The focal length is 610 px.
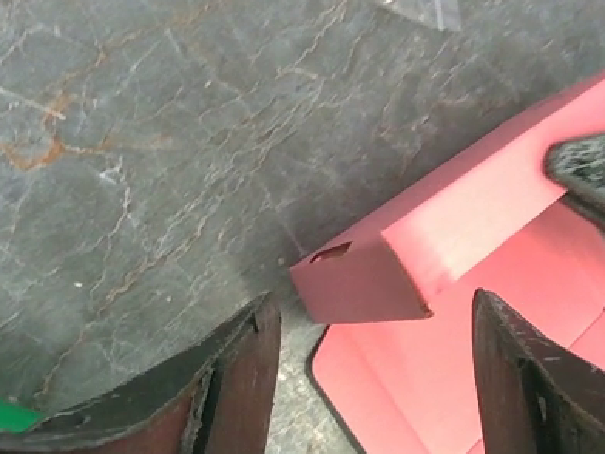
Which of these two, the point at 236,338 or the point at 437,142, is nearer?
the point at 236,338

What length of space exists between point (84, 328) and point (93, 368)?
0.53 inches

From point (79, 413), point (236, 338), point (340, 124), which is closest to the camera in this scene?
point (79, 413)

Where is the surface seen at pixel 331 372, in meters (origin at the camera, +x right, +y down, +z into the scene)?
(0.011, 0.056, 0.232)

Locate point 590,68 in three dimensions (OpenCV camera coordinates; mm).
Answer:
(156, -86, 311)

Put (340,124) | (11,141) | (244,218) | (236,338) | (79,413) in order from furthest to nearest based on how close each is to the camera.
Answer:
(340,124)
(244,218)
(11,141)
(236,338)
(79,413)

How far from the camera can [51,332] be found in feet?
0.675

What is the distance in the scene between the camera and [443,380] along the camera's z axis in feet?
0.813

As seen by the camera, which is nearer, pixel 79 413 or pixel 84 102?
pixel 79 413

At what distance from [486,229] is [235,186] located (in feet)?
0.332

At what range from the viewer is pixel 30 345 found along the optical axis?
0.666 feet

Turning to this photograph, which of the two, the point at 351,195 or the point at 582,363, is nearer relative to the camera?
the point at 582,363

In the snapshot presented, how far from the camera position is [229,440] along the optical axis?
10.1 cm

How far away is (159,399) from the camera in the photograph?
0.277ft

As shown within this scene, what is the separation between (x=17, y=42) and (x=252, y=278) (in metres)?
0.113

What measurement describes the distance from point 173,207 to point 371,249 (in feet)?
0.275

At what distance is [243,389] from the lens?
11.1 centimetres

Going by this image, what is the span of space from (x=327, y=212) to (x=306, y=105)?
1.76 inches

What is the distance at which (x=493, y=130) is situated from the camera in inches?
10.54

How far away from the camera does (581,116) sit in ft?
0.630

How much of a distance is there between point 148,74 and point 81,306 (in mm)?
86

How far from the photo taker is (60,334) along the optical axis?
0.206 meters

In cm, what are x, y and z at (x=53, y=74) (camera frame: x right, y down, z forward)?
(-8.4, -5.2, 21.9)
